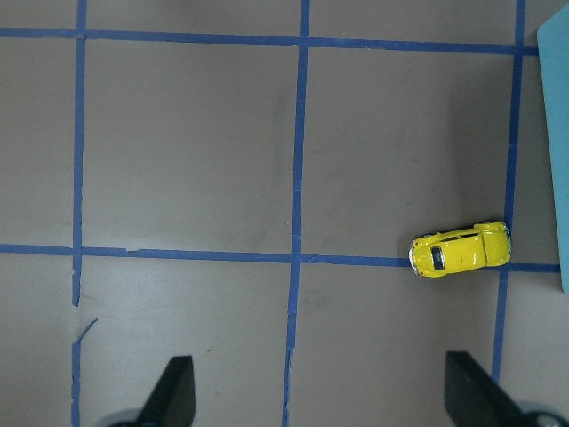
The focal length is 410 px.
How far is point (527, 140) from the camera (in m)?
0.46
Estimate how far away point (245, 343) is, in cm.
47.8
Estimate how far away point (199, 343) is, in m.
0.48
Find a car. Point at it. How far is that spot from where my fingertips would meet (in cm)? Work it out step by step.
Where the fingertips would meet: pixel (316, 362), depth ≈ 16.0 cm
Car: pixel (457, 251), depth ≈ 43.7 cm
Ahead = object depth - fingertip depth = 43.7 - 16.0 = 27.7 cm
Right of the fingertips ≈ 16.9 cm
Down from the fingertips ≈ -1.8 cm
Straight-line distance = sqrt(ahead^2 + right^2 + down^2) = sqrt(27.7^2 + 16.9^2 + (-1.8)^2) = 32.5 cm
